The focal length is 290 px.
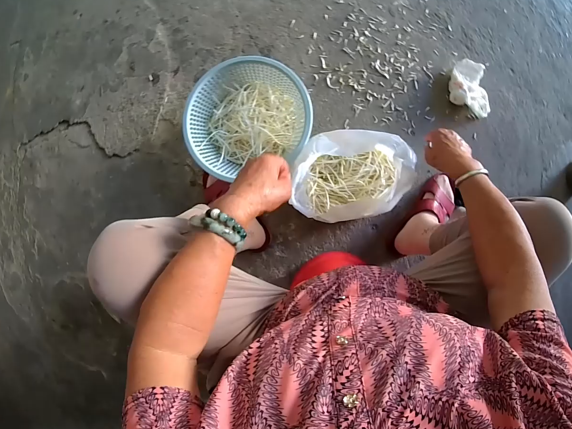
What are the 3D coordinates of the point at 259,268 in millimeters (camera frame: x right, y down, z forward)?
(-69, 141, 755)

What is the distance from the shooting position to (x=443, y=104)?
2.227 feet

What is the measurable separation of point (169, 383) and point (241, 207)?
0.212 m

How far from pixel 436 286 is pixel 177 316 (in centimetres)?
34.3

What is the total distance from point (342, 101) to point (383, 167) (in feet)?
0.652

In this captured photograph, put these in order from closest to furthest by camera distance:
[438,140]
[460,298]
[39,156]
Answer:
[460,298] < [438,140] < [39,156]

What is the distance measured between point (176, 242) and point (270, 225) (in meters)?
0.385

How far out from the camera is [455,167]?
1.311 feet

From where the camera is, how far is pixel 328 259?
0.691 meters

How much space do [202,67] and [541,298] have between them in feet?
2.843

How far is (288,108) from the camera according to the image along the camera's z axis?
2.195ft

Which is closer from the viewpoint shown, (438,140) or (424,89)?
(438,140)

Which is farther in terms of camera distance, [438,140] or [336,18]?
[336,18]

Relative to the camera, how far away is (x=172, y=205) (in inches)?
29.68

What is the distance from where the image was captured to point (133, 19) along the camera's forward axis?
711mm

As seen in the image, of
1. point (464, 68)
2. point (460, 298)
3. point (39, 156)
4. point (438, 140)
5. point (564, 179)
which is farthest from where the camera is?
point (39, 156)

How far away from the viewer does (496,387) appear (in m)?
0.173

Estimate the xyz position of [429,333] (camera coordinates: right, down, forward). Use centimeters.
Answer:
(12.9, 10.8, 22.4)

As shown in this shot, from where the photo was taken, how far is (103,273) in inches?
11.22

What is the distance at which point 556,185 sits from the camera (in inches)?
27.63

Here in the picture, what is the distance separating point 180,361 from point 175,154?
0.602 m

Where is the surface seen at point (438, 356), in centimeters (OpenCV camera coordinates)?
(12.9, 12.2, 20.3)

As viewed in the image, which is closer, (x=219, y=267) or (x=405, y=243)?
(x=219, y=267)
